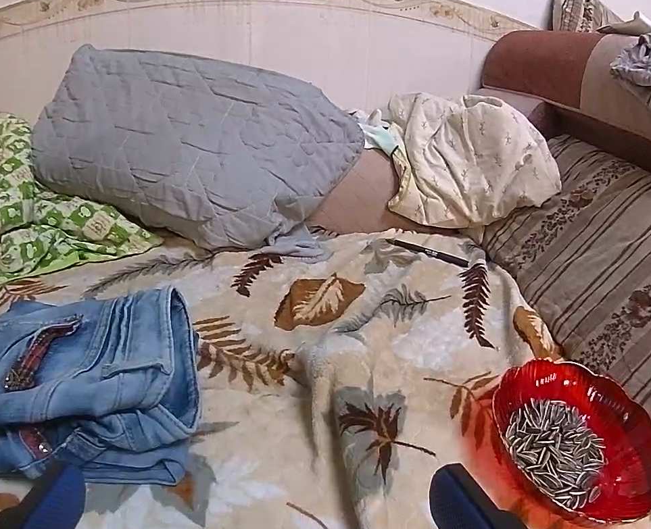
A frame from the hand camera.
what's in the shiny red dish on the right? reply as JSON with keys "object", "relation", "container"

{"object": "striped sunflower seeds", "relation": "in", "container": "red dish"}

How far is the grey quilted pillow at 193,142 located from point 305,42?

501 mm

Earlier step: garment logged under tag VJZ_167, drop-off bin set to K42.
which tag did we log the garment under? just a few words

VJZ_167

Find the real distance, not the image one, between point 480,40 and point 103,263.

1114 mm

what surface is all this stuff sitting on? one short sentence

It's all on a bed or sofa covered with a soft beige blanket with a leaf print.

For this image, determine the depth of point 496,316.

563 mm

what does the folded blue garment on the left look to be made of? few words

blue denim

